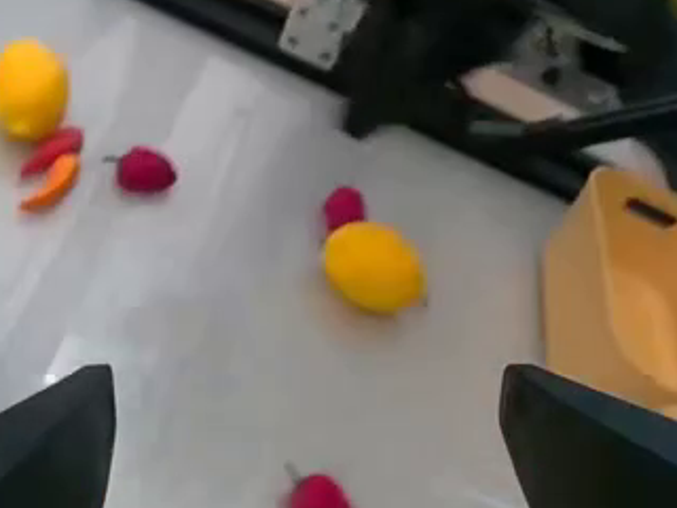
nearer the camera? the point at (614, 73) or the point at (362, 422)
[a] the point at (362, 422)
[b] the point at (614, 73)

b

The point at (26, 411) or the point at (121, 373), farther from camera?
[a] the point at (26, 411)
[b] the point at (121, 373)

b

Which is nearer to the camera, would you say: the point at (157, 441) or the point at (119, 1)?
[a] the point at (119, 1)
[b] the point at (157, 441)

b

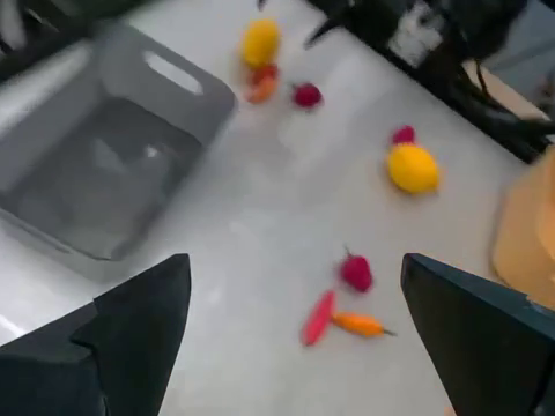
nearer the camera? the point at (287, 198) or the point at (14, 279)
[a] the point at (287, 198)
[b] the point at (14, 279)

b

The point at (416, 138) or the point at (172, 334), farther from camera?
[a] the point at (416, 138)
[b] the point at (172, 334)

a

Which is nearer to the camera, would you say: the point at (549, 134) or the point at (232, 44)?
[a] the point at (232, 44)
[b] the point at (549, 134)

a

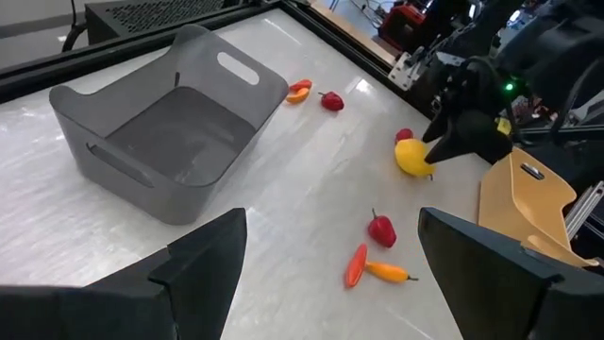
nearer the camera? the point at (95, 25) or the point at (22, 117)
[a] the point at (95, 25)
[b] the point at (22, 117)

b

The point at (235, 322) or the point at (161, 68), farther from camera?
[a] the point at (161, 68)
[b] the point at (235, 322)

a

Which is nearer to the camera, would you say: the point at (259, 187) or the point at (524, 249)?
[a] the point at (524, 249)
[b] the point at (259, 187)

a

